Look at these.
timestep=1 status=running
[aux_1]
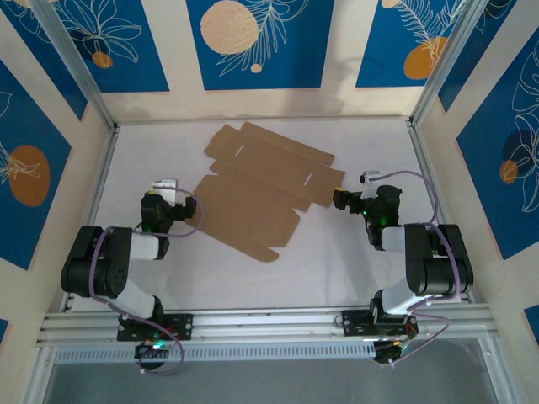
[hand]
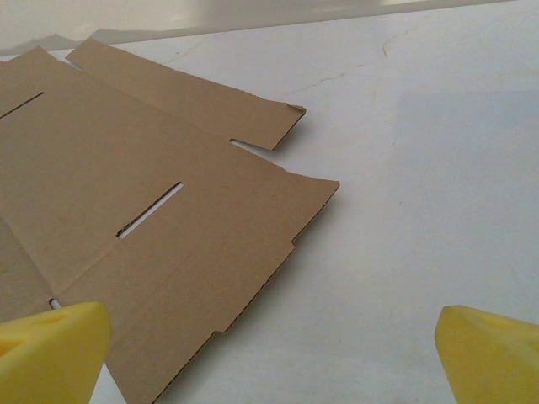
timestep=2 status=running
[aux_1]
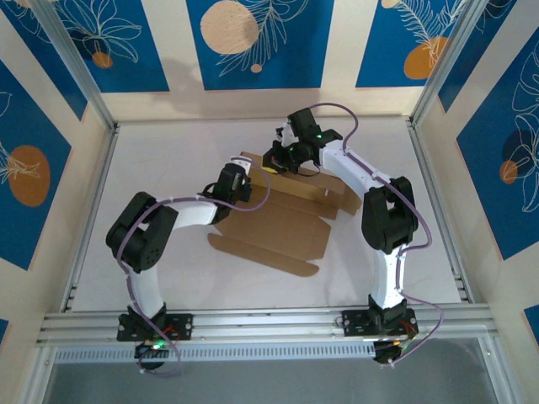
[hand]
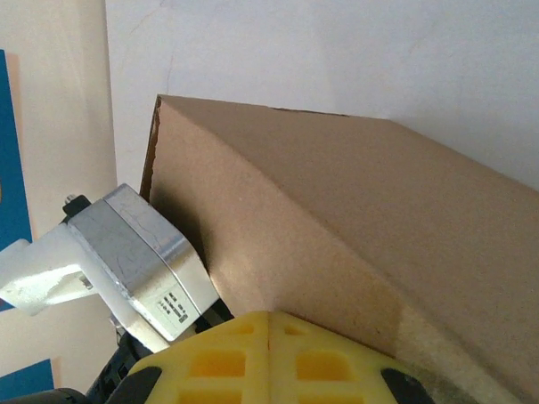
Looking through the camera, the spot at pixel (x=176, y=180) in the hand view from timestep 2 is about 137 mm away.
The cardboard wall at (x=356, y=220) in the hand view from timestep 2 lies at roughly 83 mm from the camera.
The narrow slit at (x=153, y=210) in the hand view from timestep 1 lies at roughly 232 mm from the camera.
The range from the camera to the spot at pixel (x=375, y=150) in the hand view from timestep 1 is 227 mm.
